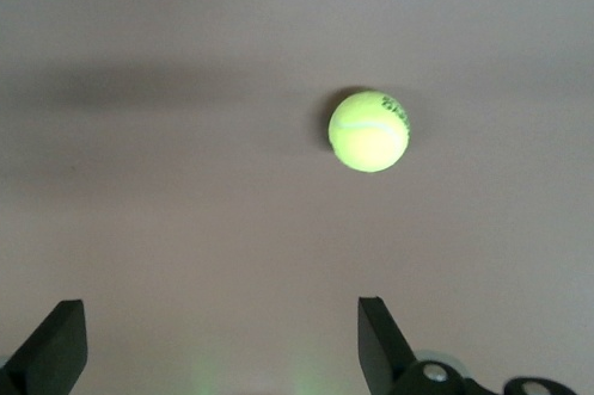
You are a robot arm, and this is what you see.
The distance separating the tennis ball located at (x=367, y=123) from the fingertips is two hundred forty-one millimetres.
